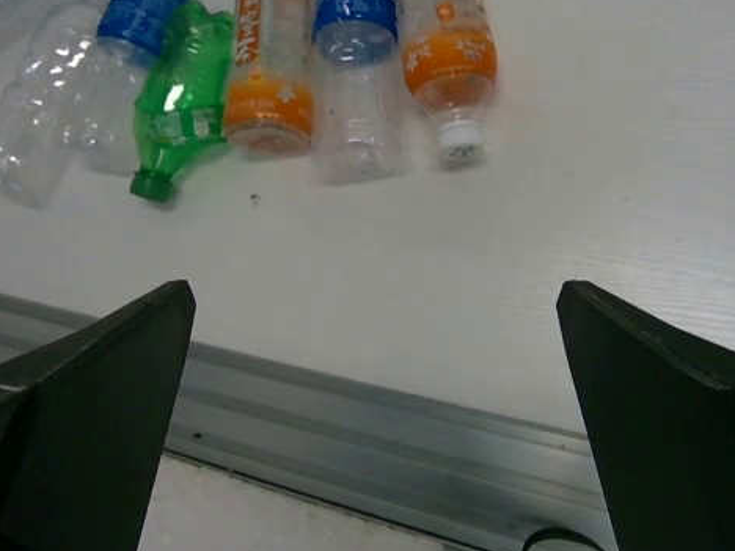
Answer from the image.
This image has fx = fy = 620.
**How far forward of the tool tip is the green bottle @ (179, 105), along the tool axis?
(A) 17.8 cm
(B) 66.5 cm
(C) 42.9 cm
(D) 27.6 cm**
(D) 27.6 cm

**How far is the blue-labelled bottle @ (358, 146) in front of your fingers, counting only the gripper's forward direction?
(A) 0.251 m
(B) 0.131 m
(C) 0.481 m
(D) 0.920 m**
(A) 0.251 m

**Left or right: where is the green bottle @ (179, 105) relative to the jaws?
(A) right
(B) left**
(B) left

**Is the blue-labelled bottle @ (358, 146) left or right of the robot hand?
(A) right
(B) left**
(B) left

